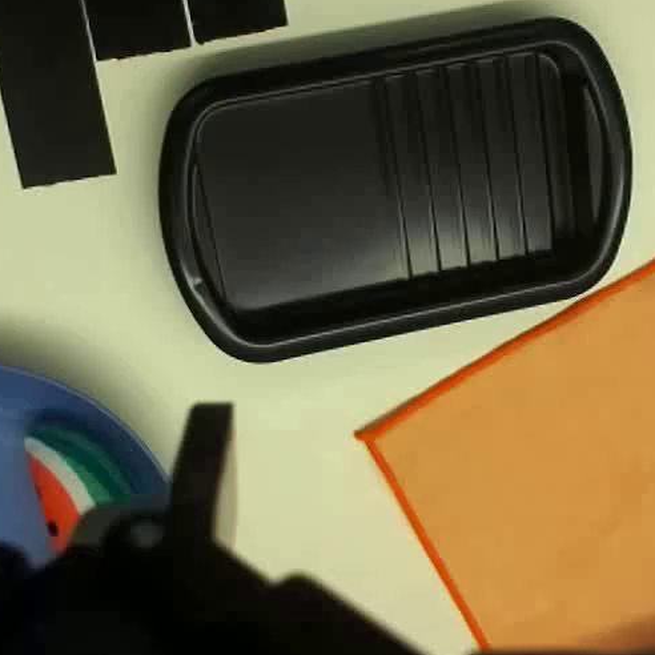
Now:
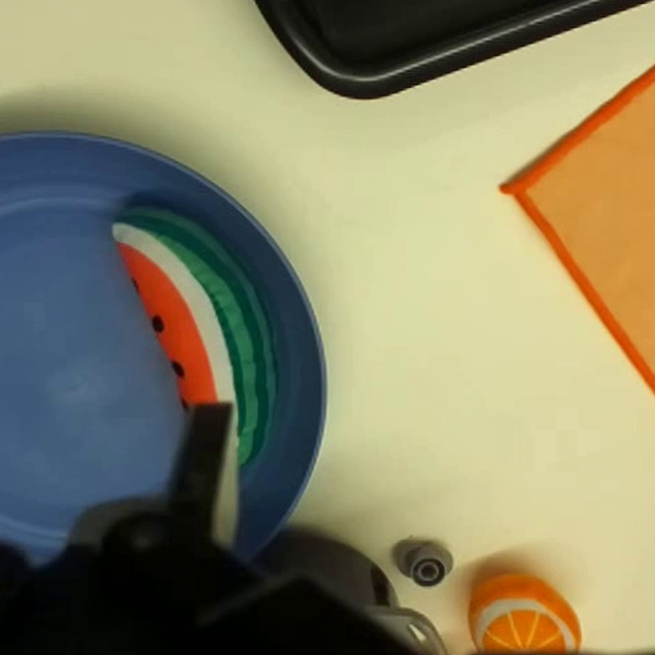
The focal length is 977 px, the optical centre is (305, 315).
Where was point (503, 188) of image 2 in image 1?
[357, 435]
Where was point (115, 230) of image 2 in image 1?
[26, 444]
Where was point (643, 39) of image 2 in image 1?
[480, 334]
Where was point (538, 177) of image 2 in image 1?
[386, 430]
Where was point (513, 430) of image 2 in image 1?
hidden
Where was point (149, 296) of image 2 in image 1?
[48, 503]
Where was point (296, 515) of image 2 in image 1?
out of view
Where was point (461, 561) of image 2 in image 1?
out of view
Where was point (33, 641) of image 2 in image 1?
on the gripper
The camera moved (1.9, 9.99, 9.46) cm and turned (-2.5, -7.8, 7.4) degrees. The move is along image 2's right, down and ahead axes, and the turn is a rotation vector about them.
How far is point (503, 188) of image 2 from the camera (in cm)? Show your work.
Match in image 1: (357, 435)
Lens distortion: small
Without the rotation = (357, 435) rotated by (2.5, 7.8, -7.4) degrees = (504, 377)
Parallax in y = 377 − 188 = 189 px
Pixels from centre = 377 − 315 = 62 px
Depth = (focal length × move down − pixels from centre × move ahead) ÷ parallax = (977 × 9.99 − 62 × 9.46) ÷ 189 = (9760.23 − 586.52) ÷ 189 = 9173.71 ÷ 189 = 48.5 cm
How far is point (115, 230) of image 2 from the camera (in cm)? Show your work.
Match in image 1: (26, 444)
Lens distortion: small
Without the rotation = (26, 444) rotated by (2.5, 7.8, -7.4) degrees = (181, 423)
Parallax in y = 423 − 230 = 193 px
Pixels from centre = 423 − 315 = 108 px
Depth = (focal length × move down − pixels from centre × move ahead) ÷ parallax = (977 × 9.99 − 108 × 9.46) ÷ 193 = (9760.23 − 1021.68) ÷ 193 = 8738.55 ÷ 193 = 45.3 cm
